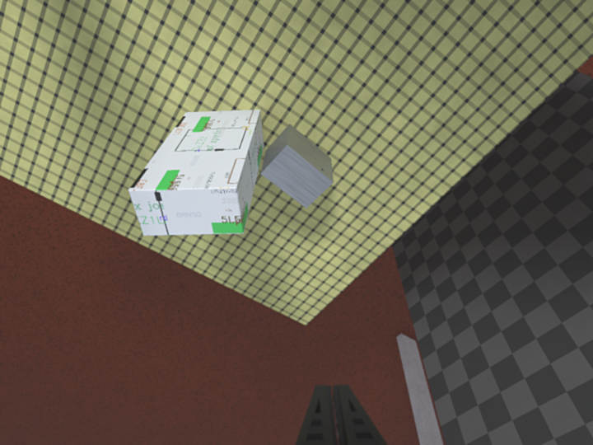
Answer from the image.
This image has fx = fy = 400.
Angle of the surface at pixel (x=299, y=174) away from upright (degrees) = 90
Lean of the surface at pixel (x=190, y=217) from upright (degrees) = 90
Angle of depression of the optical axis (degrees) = 55
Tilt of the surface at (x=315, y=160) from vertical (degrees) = 0
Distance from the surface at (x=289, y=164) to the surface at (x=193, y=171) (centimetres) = 13.0
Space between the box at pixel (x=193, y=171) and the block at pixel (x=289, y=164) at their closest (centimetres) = 0.5
